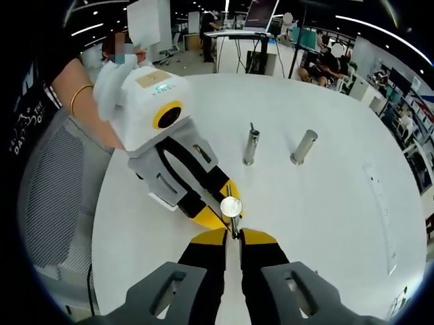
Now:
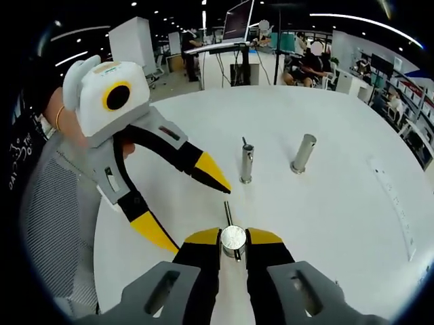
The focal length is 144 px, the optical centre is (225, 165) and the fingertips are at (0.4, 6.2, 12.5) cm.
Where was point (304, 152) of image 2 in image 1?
[305, 145]
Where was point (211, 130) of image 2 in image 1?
[222, 112]
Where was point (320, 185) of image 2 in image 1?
[315, 179]
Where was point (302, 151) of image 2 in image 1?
[303, 144]
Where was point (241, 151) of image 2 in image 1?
[247, 134]
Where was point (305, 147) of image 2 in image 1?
[306, 142]
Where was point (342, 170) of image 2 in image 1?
[337, 170]
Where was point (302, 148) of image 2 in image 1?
[303, 142]
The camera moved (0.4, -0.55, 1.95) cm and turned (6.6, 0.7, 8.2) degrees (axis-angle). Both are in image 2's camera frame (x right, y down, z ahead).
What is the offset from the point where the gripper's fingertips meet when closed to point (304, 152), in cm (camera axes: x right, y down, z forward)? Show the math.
Match in image 1: (305, 145)
Lens distortion: too large to triangulate
Depth by eye ≈ 18.1 cm
Right of the camera ≈ 11.1 cm
Down from the camera ≈ -1.9 cm
Offset = (right, down, depth) - fingertips = (11.1, -1.9, 18.1) - (0.4, 6.2, 12.5) = (10.7, -8.1, 5.6) cm
Between the fingers? no
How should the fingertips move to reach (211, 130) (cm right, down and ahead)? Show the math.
Match in image 1: (222, 112)
Lens distortion: small
With the camera's turn undone = (222, 112) rotated by (-6.6, -0.7, -8.2) degrees = (214, 131)
Parallax in x = 214 - 211 = 3 px, too small to triangulate
Depth by eye ≈ 29.5 cm
Right of the camera = (x - centre x) * depth / focal length = (211 - 225) * 29.5 / 144 = -2.9 cm
Down from the camera = (y - centre y) * depth / focal length = (130 - 165) * 29.5 / 144 = -7.2 cm
Offset = (right, down, depth) - fingertips = (-2.9, -7.2, 29.5) - (0.4, 6.2, 12.5) = (-3.3, -13.4, 17.0) cm
Between the fingers? no
